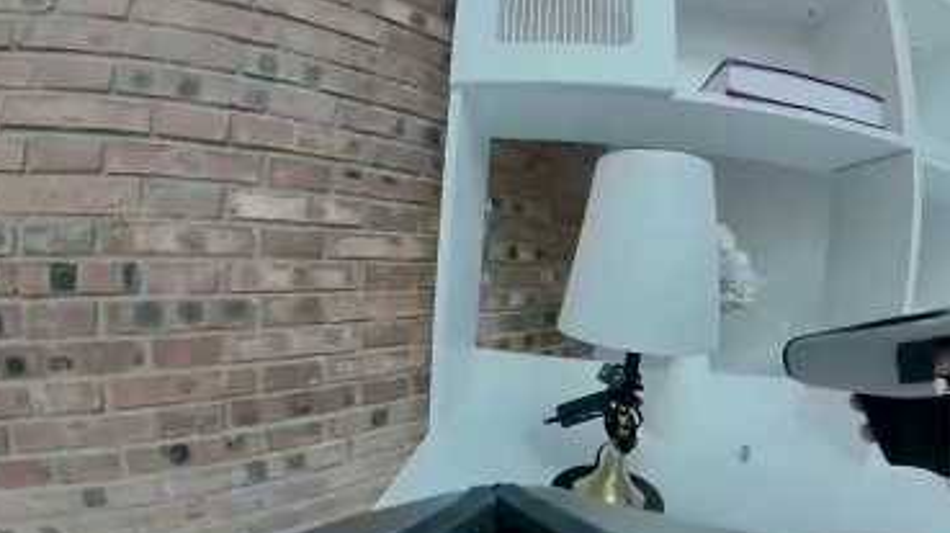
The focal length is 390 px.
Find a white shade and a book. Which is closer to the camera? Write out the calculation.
White shade: pixel (642, 292), depth ≈ 30.5 cm
Book: pixel (745, 81), depth ≈ 42.0 cm
Comparison: 30.5 < 42.0
Answer: white shade
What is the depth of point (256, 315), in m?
0.580
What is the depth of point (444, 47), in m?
0.743
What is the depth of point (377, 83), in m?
0.662
